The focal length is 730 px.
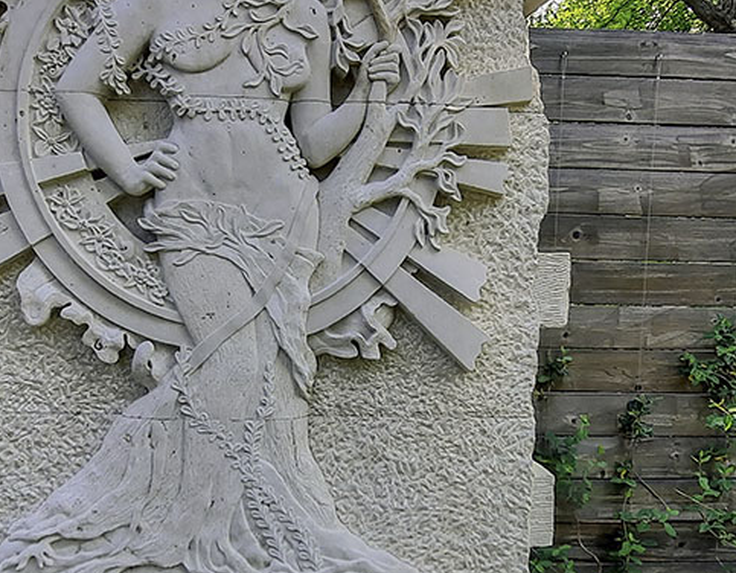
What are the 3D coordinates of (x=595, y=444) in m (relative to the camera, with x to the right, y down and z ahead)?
(0.96, 0.69, 3.20)

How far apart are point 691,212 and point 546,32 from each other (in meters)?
0.98

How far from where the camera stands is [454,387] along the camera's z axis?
232cm

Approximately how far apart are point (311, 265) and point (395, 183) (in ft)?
1.16

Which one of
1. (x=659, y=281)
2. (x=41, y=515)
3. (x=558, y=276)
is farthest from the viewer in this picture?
(x=659, y=281)

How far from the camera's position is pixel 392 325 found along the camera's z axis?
230 cm

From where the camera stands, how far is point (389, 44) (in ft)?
7.54

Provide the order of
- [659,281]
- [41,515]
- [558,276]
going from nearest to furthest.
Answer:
1. [41,515]
2. [558,276]
3. [659,281]

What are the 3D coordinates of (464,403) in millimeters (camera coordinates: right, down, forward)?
(294, 376, 2327)

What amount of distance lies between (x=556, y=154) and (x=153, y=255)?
1.83 meters

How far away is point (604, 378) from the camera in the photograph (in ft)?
10.6

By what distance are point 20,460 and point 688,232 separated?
9.18 ft

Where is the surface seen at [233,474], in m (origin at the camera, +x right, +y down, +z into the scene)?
(-0.40, 0.56, 2.09)

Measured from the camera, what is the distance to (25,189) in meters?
2.06

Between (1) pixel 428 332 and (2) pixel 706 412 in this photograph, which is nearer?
(1) pixel 428 332

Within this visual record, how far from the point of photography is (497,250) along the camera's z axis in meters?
2.39

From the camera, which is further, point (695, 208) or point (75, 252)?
point (695, 208)

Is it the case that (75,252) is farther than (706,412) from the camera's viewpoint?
No

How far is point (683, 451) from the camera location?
3.27 metres

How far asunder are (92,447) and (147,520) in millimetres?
296

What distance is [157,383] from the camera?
2.12 m

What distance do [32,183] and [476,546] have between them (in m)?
1.76

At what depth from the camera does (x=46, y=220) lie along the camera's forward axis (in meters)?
2.06
